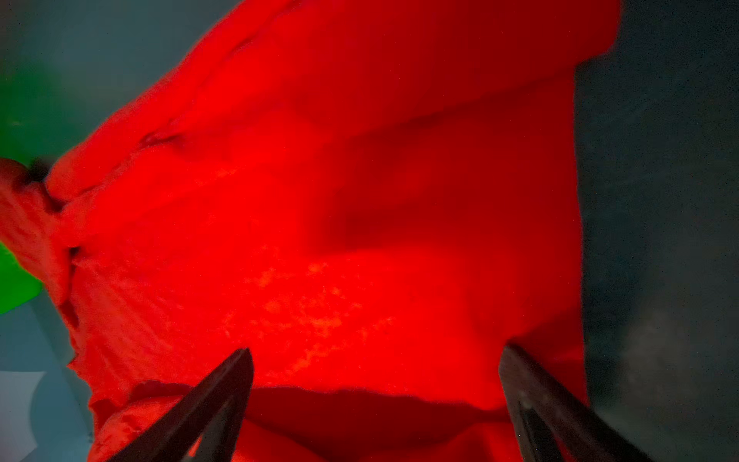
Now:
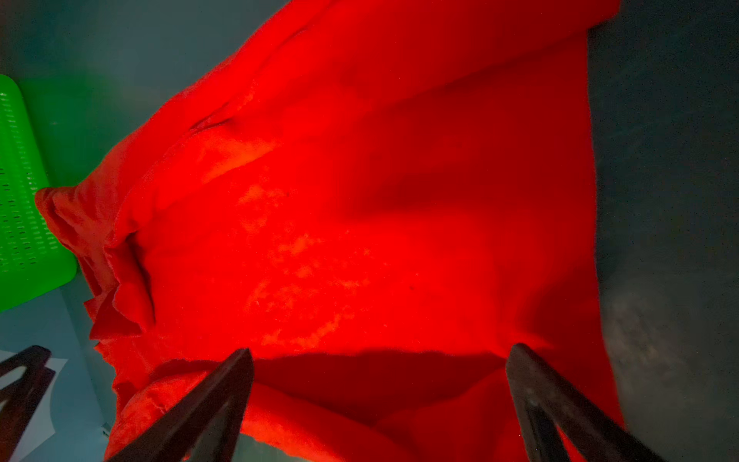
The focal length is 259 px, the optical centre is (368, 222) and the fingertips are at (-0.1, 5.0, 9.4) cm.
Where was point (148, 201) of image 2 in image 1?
[99, 218]
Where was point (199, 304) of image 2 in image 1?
[168, 331]
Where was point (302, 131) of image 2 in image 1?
[256, 156]
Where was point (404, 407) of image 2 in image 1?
[383, 447]
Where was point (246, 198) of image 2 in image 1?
[207, 224]
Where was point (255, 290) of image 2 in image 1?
[224, 320]
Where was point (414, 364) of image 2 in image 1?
[392, 405]
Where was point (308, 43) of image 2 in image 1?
[250, 57]
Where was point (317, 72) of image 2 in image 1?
[264, 92]
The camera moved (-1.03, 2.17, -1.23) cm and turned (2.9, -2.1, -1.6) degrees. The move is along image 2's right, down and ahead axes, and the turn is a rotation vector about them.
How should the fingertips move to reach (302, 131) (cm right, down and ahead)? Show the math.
Same point in image 1: (256, 156)
Lens distortion: small
Corrected for the turn = (256, 156) rotated by (-2.9, 2.1, 1.6) degrees = (270, 168)
Disparity in y = 168 − 131 = 37 px
Pixels from centre = 168 − 222 = -54 px
Depth = (focal length × move down − pixels from centre × move ahead) ÷ disparity = (259 × 2.17 − (-54) × (-1.23)) ÷ 37 = (562.03 − 66.42) ÷ 37 = 495.61 ÷ 37 = 13.4 cm
Right of the camera ≈ -3.4 cm
Down from the camera ≈ -4.4 cm
From the fingertips = (right, down, depth) − fingertips = (-3.4, -4.4, 13.4) − (-0.1, 5.0, 9.4) = (-3.3, -9.4, 4.0) cm
Between the fingers? no
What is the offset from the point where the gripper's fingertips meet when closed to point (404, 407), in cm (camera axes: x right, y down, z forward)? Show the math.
Same point in image 1: (383, 447)
Lens distortion: small
Corrected for the turn = (383, 447) rotated by (-2.9, 2.1, 1.6) degrees = (387, 472)
Disparity in y = 472 − 407 = 65 px
Pixels from centre = 472 − 222 = 250 px
Depth = (focal length × move down − pixels from centre × move ahead) ÷ disparity = (259 × 2.17 − 250 × (-1.23)) ÷ 65 = (562.03 − (-307.5)) ÷ 65 = 869.53 ÷ 65 = 13.4 cm
Right of the camera ≈ 1.8 cm
Down from the camera ≈ 9.0 cm
From the fingertips = (right, down, depth) − fingertips = (1.8, 9.0, 13.4) − (-0.1, 5.0, 9.4) = (1.9, 4.0, 4.0) cm
Between the fingers? no
